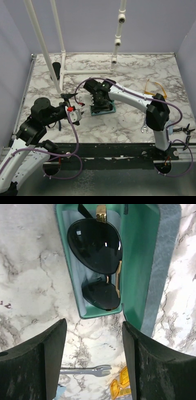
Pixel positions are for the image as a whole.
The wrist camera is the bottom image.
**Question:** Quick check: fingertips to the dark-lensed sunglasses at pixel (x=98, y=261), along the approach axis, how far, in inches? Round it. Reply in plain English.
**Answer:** Only counting the approach direction, the dark-lensed sunglasses at pixel (x=98, y=261) is forward of the fingertip plane by 2 in.

